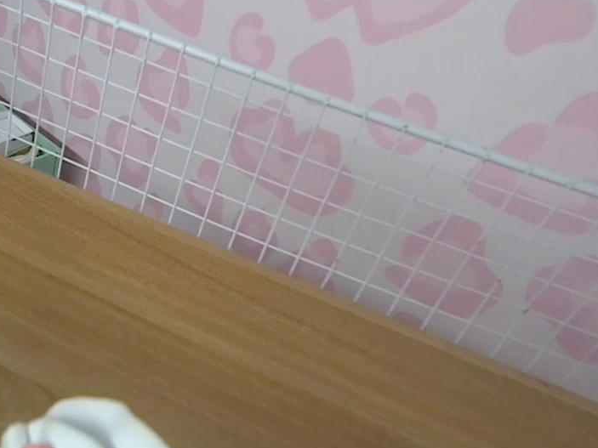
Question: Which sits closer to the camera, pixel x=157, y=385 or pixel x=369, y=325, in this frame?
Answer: Pixel x=157, y=385.

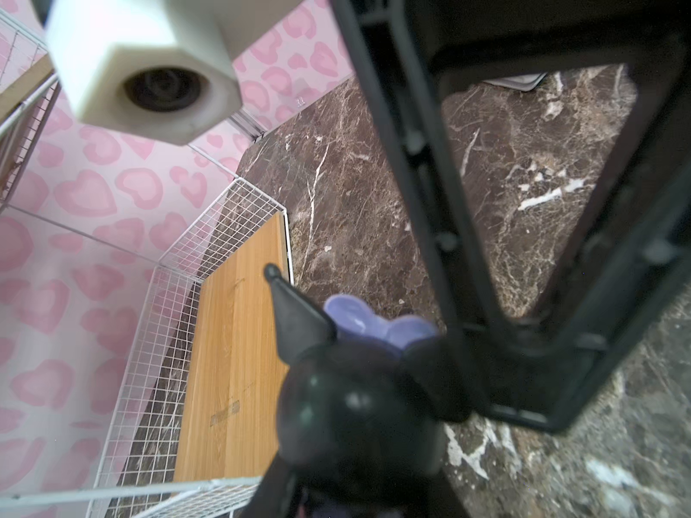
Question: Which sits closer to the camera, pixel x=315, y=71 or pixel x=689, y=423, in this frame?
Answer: Pixel x=689, y=423.

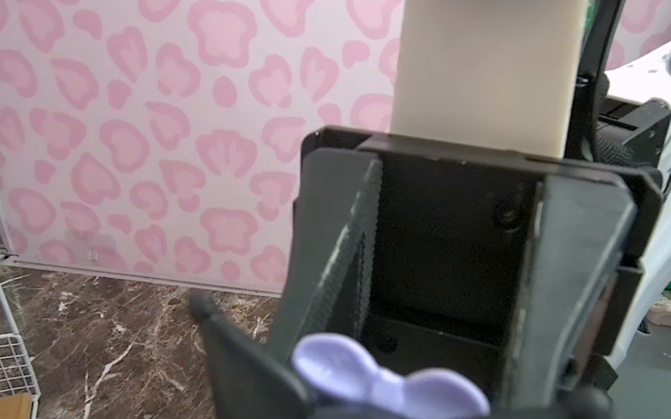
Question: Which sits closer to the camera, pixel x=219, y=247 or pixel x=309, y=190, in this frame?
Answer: Pixel x=309, y=190.

